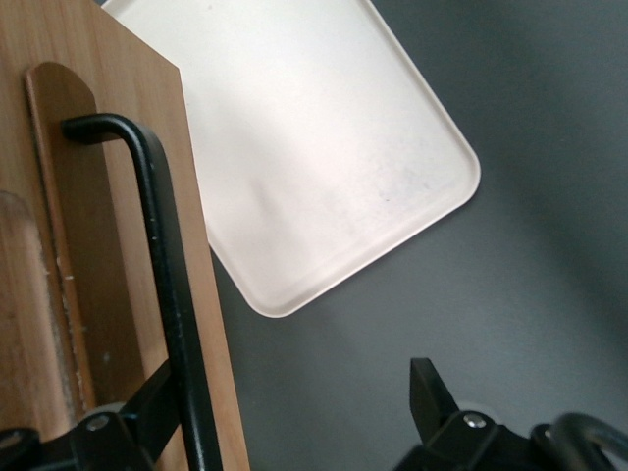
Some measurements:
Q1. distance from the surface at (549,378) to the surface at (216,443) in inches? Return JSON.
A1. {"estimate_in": 14.6}

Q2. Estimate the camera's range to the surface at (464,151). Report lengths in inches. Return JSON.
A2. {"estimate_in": 14.7}

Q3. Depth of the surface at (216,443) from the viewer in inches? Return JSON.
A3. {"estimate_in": 5.1}

